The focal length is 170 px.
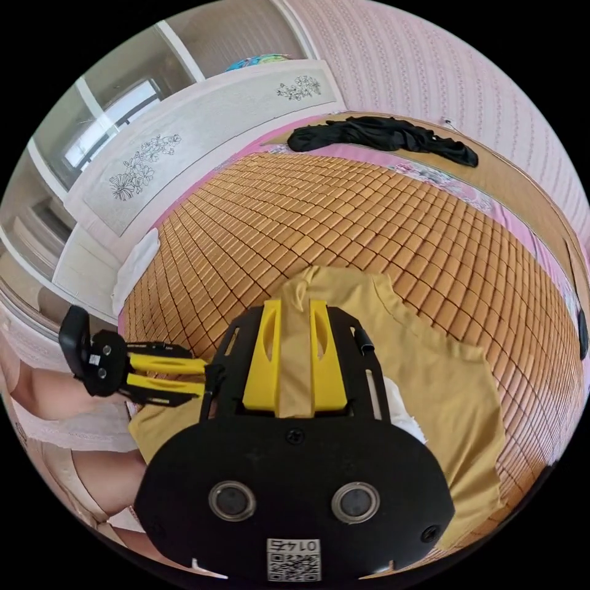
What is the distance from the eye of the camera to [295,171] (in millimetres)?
433

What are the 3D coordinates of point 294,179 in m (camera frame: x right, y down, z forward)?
(-0.007, -0.336, 0.408)

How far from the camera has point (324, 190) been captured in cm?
34.5

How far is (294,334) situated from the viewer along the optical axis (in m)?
0.228

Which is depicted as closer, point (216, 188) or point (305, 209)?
point (305, 209)

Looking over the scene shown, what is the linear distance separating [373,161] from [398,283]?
40.6 centimetres

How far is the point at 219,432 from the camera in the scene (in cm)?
4.3

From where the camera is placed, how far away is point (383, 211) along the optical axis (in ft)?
0.909

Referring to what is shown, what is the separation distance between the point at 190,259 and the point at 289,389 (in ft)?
1.259

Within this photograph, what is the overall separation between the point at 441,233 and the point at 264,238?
33.2 centimetres

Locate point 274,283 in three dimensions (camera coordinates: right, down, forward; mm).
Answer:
(-35, -29, 272)

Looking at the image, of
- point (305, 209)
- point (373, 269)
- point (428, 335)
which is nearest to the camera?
point (428, 335)

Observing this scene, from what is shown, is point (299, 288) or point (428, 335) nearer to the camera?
point (428, 335)

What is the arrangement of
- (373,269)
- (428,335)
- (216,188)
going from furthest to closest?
(216,188) > (373,269) > (428,335)

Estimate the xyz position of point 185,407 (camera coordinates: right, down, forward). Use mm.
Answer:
(-182, 173, 217)

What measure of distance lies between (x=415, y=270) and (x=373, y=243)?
79 millimetres

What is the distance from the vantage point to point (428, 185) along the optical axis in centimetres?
27.8

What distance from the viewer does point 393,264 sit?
0.751 feet

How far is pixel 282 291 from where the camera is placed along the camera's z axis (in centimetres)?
26.1

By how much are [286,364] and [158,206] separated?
1.006 m

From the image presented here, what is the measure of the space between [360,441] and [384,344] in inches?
6.80

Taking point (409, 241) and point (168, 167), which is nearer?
point (409, 241)

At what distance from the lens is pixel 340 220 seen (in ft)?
0.968
